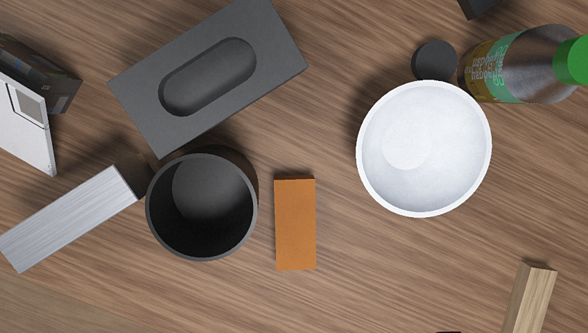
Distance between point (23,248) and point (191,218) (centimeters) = 12.3
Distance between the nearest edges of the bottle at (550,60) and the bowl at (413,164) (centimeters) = 1.2
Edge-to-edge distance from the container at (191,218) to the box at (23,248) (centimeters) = 0.7
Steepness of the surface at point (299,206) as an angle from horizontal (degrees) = 0
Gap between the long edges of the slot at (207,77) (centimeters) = 3.2
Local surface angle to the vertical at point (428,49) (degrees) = 90
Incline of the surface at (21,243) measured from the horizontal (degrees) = 0
